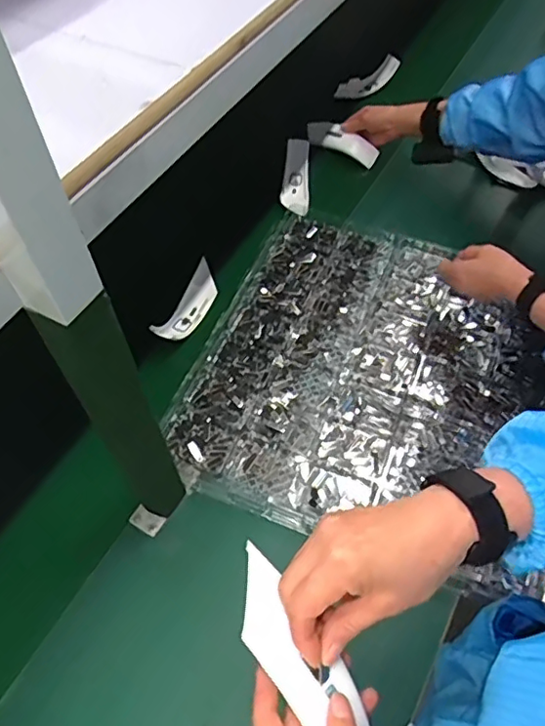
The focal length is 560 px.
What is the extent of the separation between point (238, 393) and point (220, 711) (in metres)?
0.381

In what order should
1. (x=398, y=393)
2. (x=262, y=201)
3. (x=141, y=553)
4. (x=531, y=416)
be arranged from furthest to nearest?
1. (x=262, y=201)
2. (x=398, y=393)
3. (x=141, y=553)
4. (x=531, y=416)

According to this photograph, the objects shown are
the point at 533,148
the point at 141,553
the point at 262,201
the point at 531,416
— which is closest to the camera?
the point at 531,416

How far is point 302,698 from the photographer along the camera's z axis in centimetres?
35.4

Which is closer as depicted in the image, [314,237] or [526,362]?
[526,362]

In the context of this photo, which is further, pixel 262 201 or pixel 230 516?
pixel 262 201

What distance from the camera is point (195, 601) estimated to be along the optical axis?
65.7 centimetres

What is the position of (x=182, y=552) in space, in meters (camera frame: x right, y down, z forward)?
(-0.110, 0.231, 0.683)

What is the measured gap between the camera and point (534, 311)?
69.6cm

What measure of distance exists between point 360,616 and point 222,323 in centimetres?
56.3

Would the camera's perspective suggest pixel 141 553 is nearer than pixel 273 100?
Yes

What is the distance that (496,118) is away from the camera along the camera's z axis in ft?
2.922

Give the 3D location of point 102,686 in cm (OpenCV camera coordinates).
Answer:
(-18.4, 35.0, 60.9)

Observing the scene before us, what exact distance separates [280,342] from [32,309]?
1.594 feet

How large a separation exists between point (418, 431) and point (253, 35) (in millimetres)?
509

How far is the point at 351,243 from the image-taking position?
0.954 meters

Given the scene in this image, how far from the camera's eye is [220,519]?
69.9 centimetres

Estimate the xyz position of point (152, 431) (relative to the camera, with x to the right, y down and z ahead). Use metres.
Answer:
(-0.122, 0.070, 0.575)

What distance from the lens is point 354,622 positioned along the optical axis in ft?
1.137

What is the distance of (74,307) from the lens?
1.242 feet

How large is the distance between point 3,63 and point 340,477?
0.577 meters

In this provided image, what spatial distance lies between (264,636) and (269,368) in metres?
0.479

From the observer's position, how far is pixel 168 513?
0.708 metres
